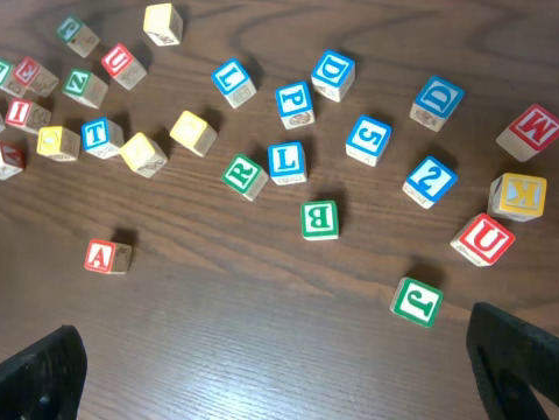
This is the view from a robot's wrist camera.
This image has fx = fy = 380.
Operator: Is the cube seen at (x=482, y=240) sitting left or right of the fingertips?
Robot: right
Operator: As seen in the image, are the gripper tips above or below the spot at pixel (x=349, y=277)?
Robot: below
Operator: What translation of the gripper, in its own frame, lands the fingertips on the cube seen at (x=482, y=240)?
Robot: right by 16.9 cm, then down by 7.3 cm, then forward by 18.3 cm
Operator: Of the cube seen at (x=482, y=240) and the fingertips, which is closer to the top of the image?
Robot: the cube seen at (x=482, y=240)
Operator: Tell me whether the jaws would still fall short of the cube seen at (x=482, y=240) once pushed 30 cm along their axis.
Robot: nope
